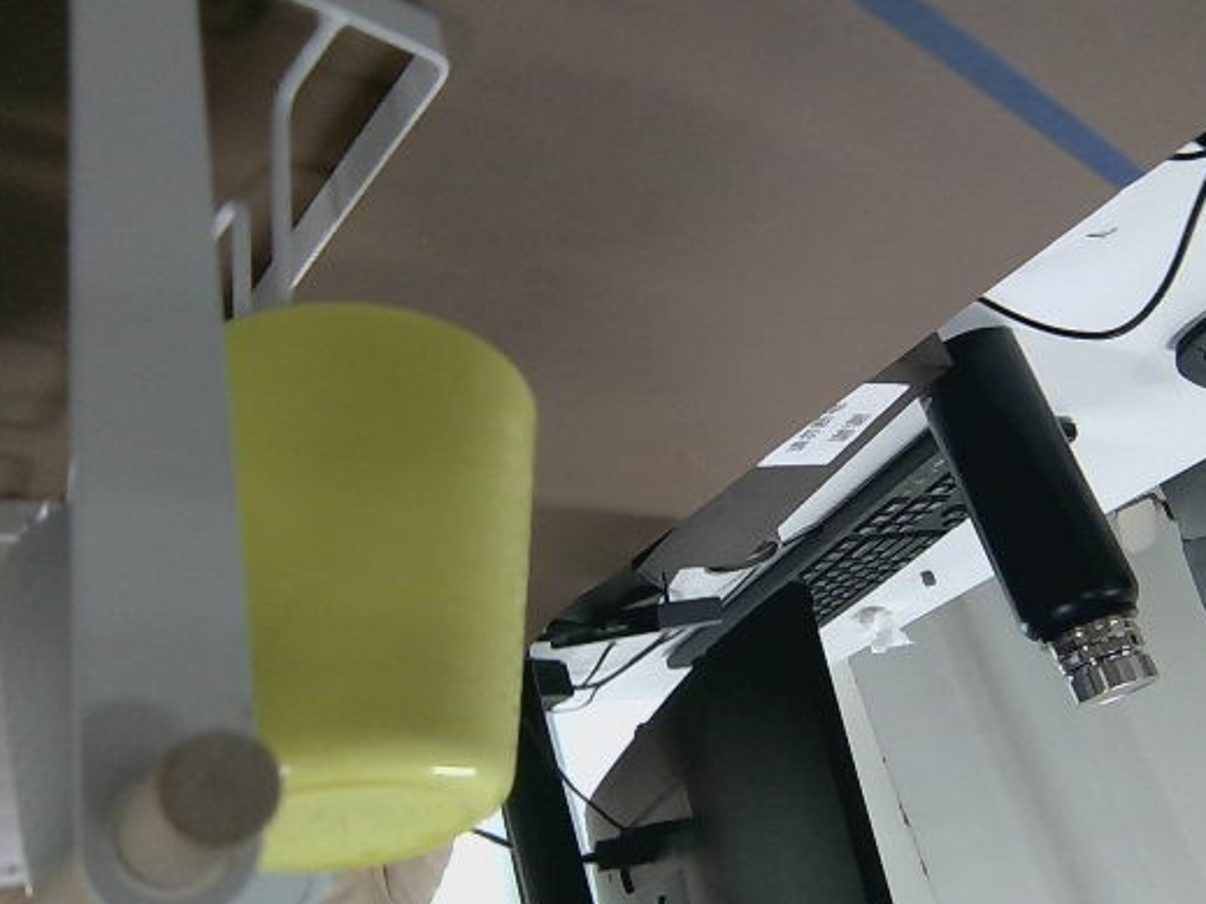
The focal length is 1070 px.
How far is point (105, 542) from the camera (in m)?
0.13
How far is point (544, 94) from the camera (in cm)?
26.4
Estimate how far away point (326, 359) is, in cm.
18.4
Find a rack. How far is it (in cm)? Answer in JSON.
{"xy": [147, 317], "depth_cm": 15.2}
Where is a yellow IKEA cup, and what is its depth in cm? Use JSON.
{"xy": [384, 575], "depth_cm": 16.9}
